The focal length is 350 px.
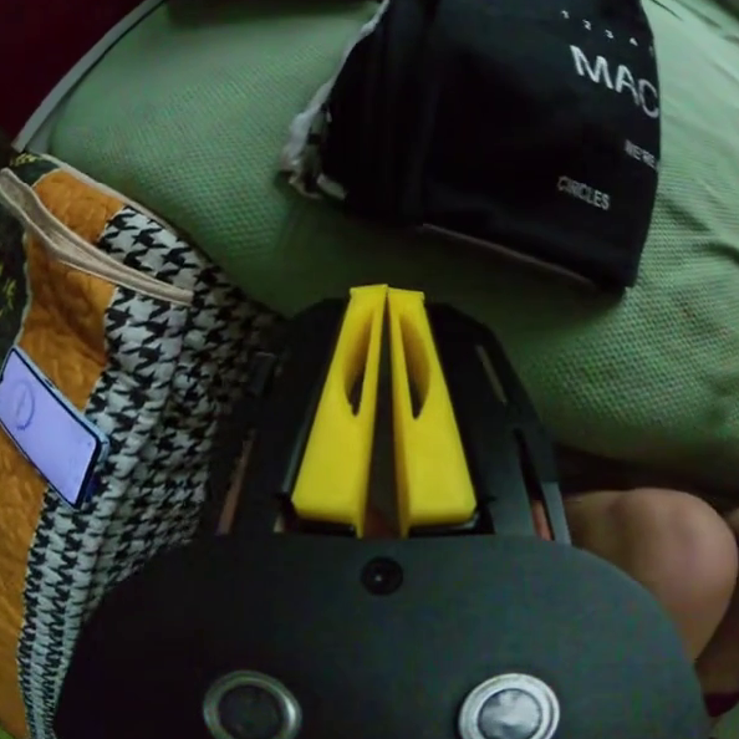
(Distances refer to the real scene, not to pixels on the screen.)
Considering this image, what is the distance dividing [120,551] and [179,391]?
279 mm

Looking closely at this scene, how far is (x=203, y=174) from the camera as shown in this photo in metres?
0.370

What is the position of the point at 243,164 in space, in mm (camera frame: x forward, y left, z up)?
(368, 161, 246)

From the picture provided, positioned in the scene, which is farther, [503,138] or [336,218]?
[336,218]

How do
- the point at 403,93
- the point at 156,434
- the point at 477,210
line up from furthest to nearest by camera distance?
the point at 156,434
the point at 477,210
the point at 403,93

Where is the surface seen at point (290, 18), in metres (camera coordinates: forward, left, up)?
(0.397, 0.150, 0.595)

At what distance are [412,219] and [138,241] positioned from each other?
0.348 metres

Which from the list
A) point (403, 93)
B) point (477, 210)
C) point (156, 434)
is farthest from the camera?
point (156, 434)

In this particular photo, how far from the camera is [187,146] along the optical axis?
0.374m

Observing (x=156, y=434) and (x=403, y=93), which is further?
(x=156, y=434)

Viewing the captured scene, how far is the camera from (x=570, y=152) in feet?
0.883

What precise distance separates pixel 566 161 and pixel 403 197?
174 millimetres

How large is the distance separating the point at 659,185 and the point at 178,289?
67.1 cm

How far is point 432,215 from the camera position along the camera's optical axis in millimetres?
295

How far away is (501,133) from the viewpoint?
0.247m

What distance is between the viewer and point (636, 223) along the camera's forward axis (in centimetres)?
29.8

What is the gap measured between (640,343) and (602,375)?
2.62 inches

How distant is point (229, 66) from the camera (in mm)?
388

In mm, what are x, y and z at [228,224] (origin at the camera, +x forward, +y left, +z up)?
(372, 170, 166)

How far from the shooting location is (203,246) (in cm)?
39.2

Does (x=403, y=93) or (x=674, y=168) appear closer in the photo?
(x=403, y=93)

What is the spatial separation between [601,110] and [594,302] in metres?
0.224

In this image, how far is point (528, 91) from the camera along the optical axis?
23.3cm
